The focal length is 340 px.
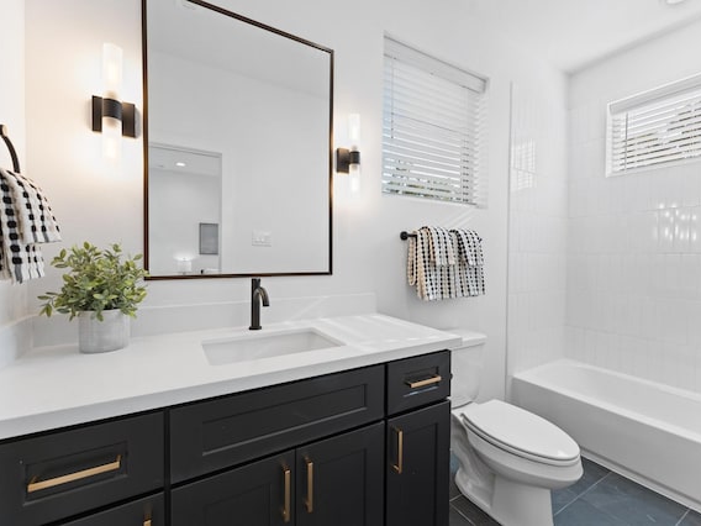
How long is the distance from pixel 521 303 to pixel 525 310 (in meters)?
0.07

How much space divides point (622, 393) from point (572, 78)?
2362 millimetres

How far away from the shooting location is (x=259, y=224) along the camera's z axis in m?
1.46

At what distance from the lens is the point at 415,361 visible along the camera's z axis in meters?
1.15

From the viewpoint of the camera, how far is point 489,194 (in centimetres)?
222

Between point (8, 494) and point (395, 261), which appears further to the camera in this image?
point (395, 261)

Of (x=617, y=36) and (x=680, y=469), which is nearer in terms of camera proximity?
(x=680, y=469)

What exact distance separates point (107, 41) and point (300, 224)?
2.99 ft

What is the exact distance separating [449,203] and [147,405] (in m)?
1.82

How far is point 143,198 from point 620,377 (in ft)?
9.94

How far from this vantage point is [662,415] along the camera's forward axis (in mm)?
2172

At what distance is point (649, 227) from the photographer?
2297 millimetres

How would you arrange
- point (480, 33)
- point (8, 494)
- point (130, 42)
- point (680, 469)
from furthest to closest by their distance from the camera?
1. point (480, 33)
2. point (680, 469)
3. point (130, 42)
4. point (8, 494)

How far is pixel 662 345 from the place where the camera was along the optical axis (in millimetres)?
2256

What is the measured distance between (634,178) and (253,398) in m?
2.81

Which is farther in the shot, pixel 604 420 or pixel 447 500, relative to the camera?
pixel 604 420

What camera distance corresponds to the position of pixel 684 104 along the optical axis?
2207mm

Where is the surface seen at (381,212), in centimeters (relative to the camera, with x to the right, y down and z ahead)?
(16, -26, 178)

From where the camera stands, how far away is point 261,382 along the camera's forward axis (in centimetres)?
86

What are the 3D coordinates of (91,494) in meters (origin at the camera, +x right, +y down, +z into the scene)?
(-0.51, 0.46, 0.68)

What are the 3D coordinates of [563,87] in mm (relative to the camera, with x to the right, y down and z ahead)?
(1663, -1374, 2691)

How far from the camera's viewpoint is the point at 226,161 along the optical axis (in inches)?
54.3

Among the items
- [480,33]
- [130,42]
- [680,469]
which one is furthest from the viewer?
[480,33]
